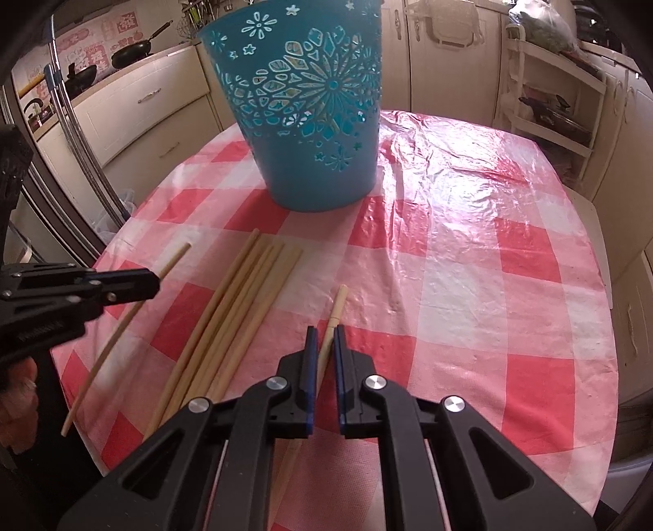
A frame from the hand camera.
The distance between the lens and point [408, 133] is 10.3 inches.
Point [354, 464] is at a depth of 3.5 inches.
Of point [496, 218] and point [207, 148], the one nearer the lens is point [496, 218].
Point [206, 288] has a depth from the camera of 6.5 inches.
The estimated distance from point [206, 288] to point [408, 133] is 10.9 inches.
Relative to the camera, point [300, 222] sits at a depth of 7.5 inches.
